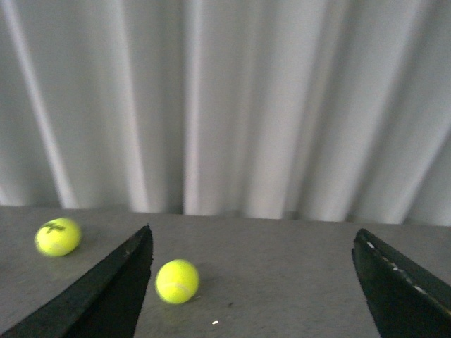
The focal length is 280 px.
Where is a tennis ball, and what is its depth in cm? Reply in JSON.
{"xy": [177, 278], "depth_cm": 44.4}
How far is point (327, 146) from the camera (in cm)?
61.1
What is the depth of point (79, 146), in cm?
57.5
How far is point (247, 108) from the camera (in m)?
0.551
